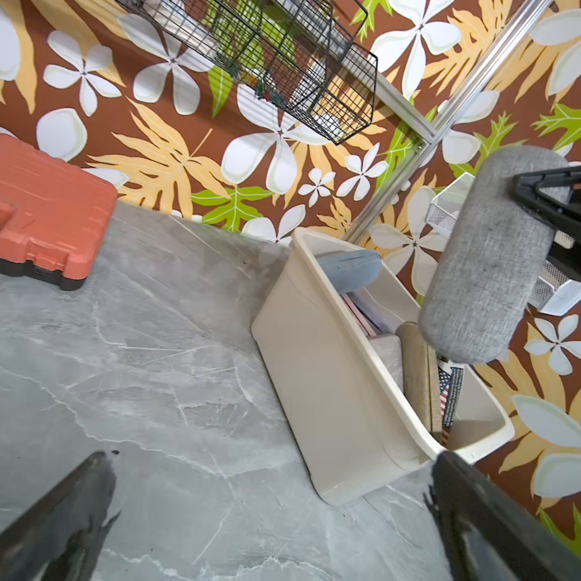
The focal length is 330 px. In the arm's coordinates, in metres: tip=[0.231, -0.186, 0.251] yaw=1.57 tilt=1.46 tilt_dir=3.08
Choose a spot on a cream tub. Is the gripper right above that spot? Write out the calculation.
Cream tub: pixel (311, 352)
Going straight down, the gripper lands: below the picture
Offset right in the picture ≈ 0.149 m
Offset up in the picture ≈ 0.247 m
Picture right, in the arm's axes = (cos(yaw), sin(yaw)) = (cos(1.57), sin(1.57)) = (0.001, 1.000)
Picture up, in the arm's axes = (-sin(yaw), cos(yaw)) = (-1.000, 0.001)
Move = offset right × picture right + offset up × picture up = 0.149 × (0.001, 1.000) + 0.247 × (-1.000, 0.001) = (-0.247, 0.149) m
New position = tip + move = (0.231, -0.186) + (-0.247, 0.149) = (-0.016, -0.037) m
Distance to move = √((-0.247)² + 0.149²) = 0.288 m
Lined up (within 0.02 m)? 0.288 ≥ 0.02, so no
